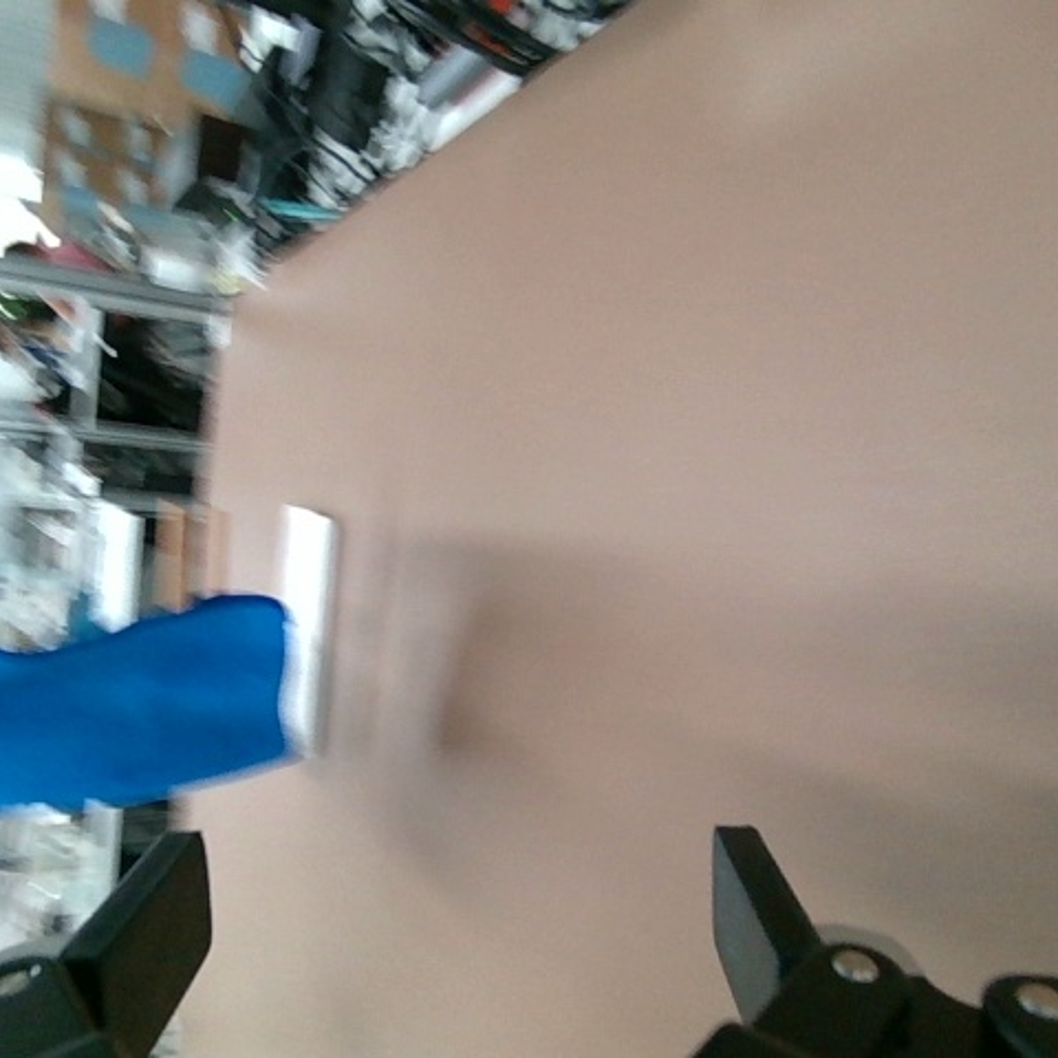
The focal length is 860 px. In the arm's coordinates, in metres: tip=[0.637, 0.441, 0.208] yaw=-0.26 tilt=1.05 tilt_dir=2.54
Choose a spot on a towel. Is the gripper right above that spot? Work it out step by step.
Towel: at (93, 706)
Spot straight below the gripper: (1031, 772)
Offset right in the picture ≈ -0.412 m
Offset up in the picture ≈ 0.021 m
Picture right, in the arm's axes = (cos(yaw), sin(yaw)) = (cos(-0.26), sin(-0.26)) = (0.966, -0.257)
Picture up, in the arm's axes = (-sin(yaw), cos(yaw)) = (0.257, 0.966)
Move = offset right · picture right + offset up · picture up = -0.412 · (0.966, -0.257) + 0.021 · (0.257, 0.966) = (-0.393, 0.126) m
Target = tip + move = (0.637, 0.441) + (-0.393, 0.126) = (0.244, 0.567) m
Distance to move = √((-0.393)² + 0.126²) = 0.413 m
Lined up (within 0.02 m)? 0.413 ≥ 0.02, so no
